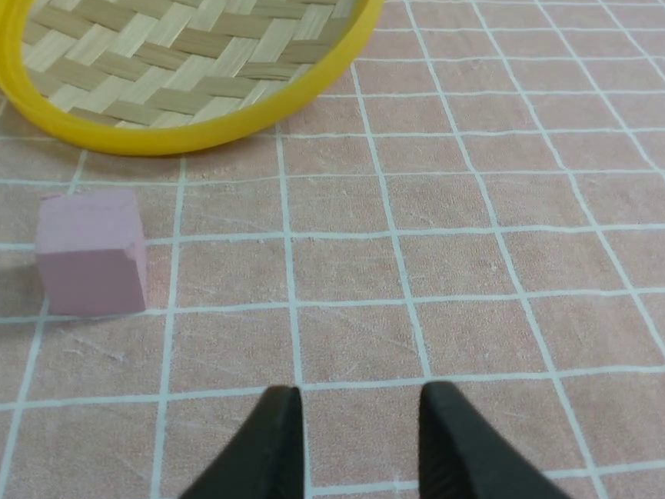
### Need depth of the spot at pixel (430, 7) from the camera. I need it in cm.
47.4 centimetres.

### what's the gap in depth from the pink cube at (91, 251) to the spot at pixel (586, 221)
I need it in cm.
7.4 centimetres.

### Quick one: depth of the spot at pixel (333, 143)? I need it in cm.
35.7 centimetres.

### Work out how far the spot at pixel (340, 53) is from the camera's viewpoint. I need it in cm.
33.7 centimetres.

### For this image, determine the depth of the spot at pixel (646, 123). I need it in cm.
38.1 centimetres.

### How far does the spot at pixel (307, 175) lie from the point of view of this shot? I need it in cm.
33.7 centimetres.

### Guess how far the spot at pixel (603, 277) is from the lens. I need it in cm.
29.6 centimetres.

